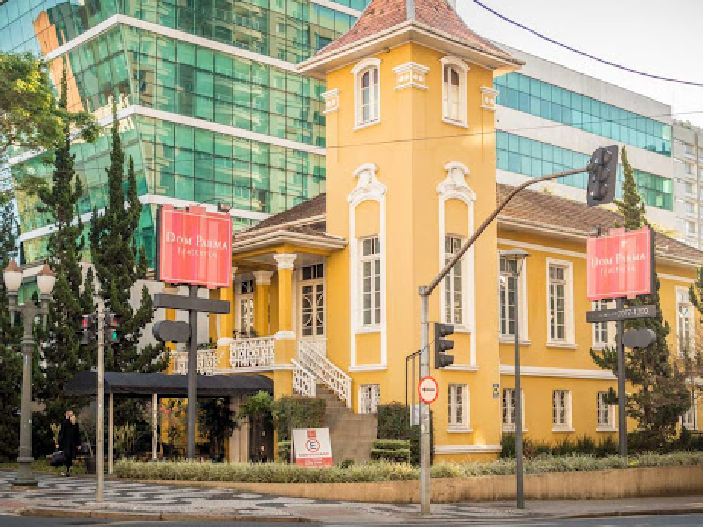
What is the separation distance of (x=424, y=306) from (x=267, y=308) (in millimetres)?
12454

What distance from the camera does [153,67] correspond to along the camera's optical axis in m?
49.6

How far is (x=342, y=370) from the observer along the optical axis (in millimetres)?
28977

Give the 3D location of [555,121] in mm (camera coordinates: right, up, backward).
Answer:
(13727, 9579, -71700)

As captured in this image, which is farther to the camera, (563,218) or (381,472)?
(563,218)

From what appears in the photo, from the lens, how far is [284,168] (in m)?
56.0

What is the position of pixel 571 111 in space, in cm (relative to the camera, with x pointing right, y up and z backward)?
(1509, 1042, -7332)

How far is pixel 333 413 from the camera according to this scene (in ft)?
92.0

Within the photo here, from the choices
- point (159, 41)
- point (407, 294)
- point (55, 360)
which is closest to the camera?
point (407, 294)

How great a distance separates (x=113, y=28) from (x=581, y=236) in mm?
25703

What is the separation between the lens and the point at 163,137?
4974cm

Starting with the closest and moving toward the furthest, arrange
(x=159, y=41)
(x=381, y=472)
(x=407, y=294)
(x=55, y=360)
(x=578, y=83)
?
1. (x=381, y=472)
2. (x=407, y=294)
3. (x=55, y=360)
4. (x=159, y=41)
5. (x=578, y=83)

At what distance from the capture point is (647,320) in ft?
104

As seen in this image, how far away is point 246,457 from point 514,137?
4183cm

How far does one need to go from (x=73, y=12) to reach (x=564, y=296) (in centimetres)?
2971

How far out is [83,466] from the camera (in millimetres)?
30862

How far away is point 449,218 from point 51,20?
104ft

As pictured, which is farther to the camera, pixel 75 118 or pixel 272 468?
pixel 75 118

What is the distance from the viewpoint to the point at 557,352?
33.2 meters

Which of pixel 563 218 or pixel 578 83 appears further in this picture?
pixel 578 83

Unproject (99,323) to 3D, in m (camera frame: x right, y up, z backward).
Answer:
(-4.70, -1.13, -19.94)

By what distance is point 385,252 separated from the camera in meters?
28.6

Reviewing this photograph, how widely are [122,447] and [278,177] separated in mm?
27106
